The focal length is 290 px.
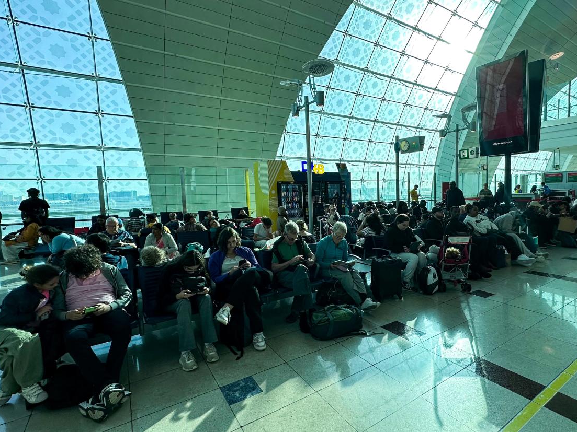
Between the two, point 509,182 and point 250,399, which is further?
point 509,182

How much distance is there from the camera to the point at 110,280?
10.0ft

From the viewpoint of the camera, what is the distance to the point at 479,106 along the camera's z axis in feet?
34.2

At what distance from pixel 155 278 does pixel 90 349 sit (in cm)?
98

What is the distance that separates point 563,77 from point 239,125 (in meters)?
28.6

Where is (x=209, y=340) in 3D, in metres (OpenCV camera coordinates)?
(-0.85, 1.35, 3.13)

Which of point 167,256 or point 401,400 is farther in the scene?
point 167,256

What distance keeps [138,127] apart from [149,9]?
16.4 feet

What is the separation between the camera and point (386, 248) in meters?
5.25

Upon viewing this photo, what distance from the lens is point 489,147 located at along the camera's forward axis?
10150mm

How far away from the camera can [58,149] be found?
12.2 m

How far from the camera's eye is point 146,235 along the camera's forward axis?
22.3 feet

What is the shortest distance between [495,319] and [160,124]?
15.4m

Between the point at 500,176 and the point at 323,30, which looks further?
the point at 500,176

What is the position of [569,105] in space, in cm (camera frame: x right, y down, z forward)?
(1589, -626, 1586)

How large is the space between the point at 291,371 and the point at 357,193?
19.2 m

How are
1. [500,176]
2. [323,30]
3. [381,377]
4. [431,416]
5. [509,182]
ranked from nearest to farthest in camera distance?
[431,416], [381,377], [509,182], [323,30], [500,176]

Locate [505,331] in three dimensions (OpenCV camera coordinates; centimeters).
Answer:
(263, 141, 343)

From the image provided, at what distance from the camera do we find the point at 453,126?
80.4 ft

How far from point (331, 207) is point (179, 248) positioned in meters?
4.53

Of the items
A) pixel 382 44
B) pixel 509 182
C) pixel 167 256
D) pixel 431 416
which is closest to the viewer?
pixel 431 416

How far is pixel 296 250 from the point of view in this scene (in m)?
4.19

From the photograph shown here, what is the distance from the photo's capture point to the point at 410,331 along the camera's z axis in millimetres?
3568
